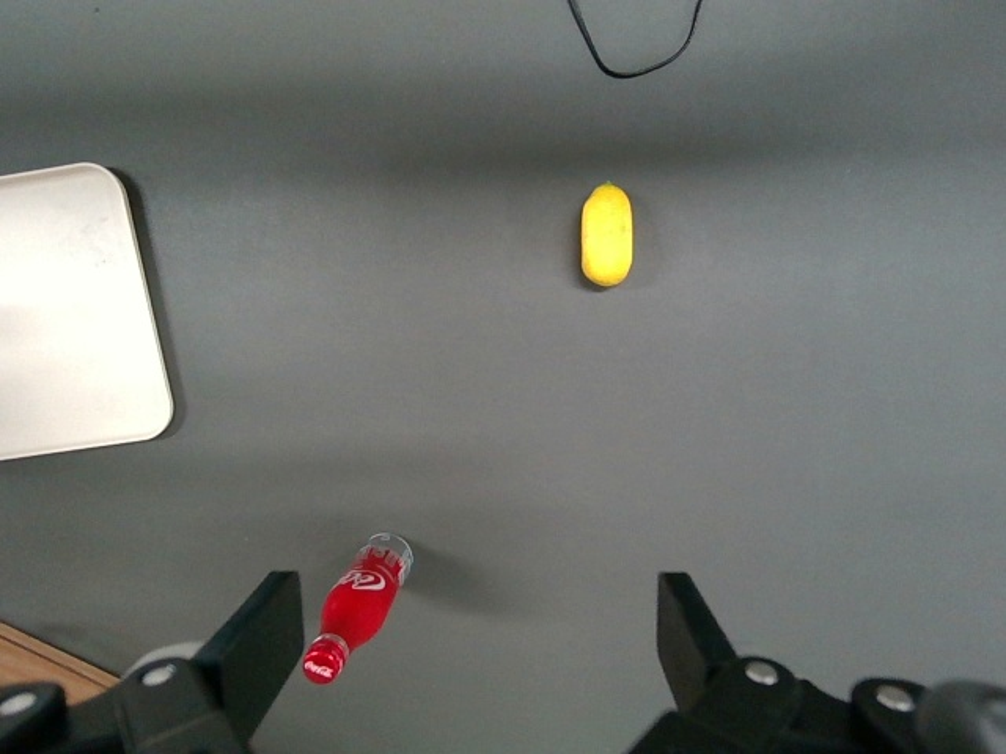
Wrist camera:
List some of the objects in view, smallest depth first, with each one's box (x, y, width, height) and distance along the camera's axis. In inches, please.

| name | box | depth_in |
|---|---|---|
| red Coca-Cola bottle | [303, 533, 110, 150] | 19.2 |
| yellow oblong object | [582, 182, 51, 105] | 20.1 |

